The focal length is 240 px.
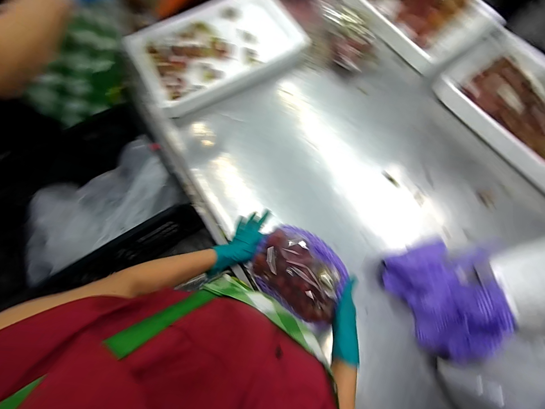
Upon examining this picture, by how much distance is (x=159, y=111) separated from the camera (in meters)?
0.694

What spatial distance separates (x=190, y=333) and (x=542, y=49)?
121.7 cm

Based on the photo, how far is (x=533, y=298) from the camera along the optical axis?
543 mm

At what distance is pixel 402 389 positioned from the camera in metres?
0.512

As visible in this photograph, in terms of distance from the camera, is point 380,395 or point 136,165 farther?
point 136,165

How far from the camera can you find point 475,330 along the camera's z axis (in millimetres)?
453

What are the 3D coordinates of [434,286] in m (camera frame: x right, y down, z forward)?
(0.329, 0.166, 0.483)

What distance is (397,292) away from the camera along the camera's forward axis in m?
0.535

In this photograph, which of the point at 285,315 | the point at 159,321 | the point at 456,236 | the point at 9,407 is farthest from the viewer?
the point at 456,236

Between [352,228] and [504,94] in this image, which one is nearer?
[352,228]

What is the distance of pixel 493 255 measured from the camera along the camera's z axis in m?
0.562

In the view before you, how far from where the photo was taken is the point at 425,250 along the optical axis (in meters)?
0.523

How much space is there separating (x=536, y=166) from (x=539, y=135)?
0.134 m

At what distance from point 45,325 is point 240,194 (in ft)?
1.695

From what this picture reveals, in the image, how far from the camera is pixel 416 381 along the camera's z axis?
1.683ft

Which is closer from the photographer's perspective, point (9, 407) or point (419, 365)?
point (9, 407)

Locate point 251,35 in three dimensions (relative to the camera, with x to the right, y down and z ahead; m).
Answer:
(-0.069, -0.568, 0.796)

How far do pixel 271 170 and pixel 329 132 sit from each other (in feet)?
0.708

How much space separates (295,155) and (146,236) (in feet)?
1.606

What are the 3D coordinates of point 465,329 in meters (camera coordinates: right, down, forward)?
(0.379, 0.245, 0.467)

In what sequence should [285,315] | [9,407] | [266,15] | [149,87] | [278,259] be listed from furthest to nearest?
[266,15]
[149,87]
[278,259]
[285,315]
[9,407]

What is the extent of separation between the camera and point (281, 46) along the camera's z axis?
767 millimetres

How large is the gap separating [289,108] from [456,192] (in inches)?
20.70
